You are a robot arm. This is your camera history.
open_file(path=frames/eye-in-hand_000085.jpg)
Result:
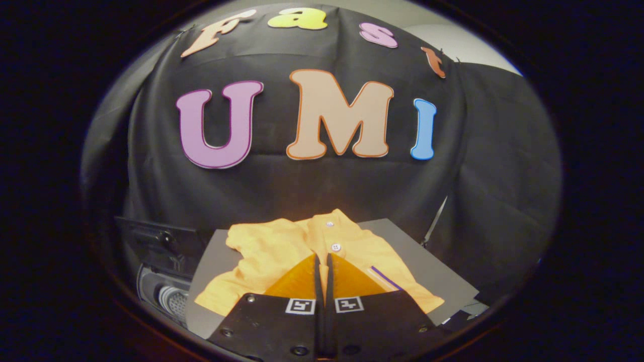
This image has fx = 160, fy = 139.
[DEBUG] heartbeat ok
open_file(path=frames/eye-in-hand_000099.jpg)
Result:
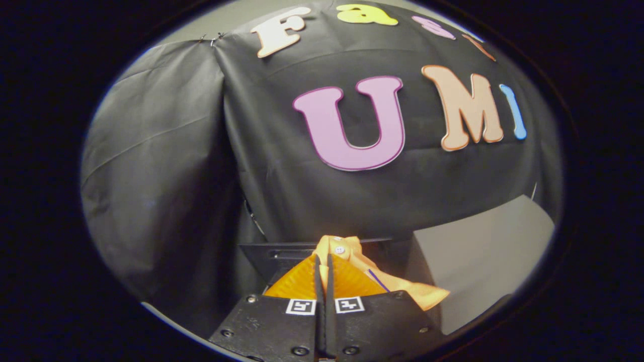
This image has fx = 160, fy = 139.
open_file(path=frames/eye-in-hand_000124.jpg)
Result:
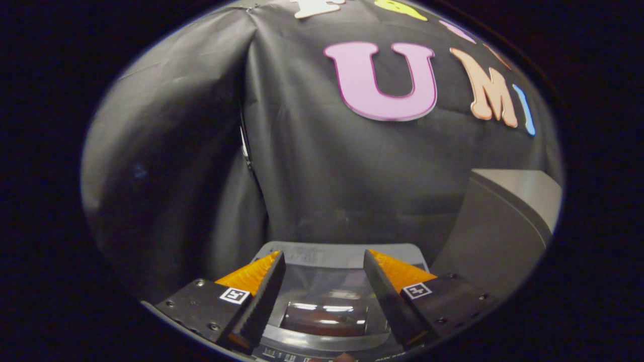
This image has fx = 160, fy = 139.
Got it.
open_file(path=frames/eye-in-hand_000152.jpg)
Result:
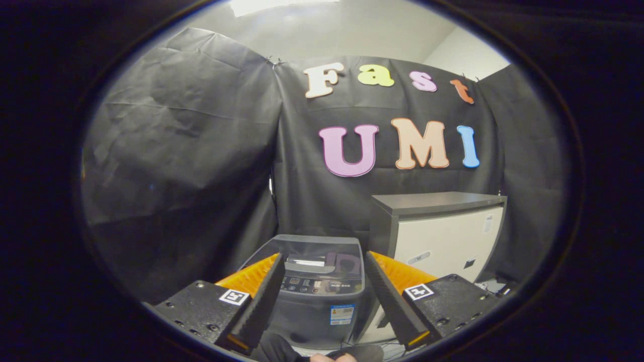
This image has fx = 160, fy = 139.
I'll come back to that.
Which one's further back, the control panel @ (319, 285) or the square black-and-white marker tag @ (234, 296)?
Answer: control panel
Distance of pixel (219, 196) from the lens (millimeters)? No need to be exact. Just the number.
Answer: 499
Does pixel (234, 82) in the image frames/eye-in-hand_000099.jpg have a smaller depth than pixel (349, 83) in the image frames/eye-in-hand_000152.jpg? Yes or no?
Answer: Yes
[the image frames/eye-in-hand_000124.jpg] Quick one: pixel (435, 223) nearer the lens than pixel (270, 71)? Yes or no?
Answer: No
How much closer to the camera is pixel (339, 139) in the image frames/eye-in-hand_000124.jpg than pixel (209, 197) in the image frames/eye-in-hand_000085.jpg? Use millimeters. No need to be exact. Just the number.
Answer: 89
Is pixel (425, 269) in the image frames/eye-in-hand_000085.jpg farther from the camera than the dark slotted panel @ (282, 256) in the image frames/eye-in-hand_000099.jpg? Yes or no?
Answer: No
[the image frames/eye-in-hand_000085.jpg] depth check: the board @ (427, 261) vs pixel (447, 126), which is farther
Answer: pixel (447, 126)
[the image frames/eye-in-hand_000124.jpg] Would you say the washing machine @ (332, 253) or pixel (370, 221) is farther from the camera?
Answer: pixel (370, 221)
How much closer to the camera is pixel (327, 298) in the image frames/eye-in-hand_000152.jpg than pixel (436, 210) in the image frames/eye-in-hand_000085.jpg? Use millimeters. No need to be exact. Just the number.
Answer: 449
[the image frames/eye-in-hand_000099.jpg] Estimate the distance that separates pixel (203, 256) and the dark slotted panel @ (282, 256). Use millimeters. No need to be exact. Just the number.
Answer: 255
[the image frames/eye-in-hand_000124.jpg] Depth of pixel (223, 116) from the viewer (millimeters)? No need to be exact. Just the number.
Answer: 290
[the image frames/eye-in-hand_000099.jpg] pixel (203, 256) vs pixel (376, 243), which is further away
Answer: pixel (203, 256)
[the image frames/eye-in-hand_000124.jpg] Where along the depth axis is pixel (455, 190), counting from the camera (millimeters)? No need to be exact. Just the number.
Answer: 356
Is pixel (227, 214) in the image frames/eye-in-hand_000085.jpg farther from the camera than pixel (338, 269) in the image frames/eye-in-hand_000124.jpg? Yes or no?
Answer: Yes
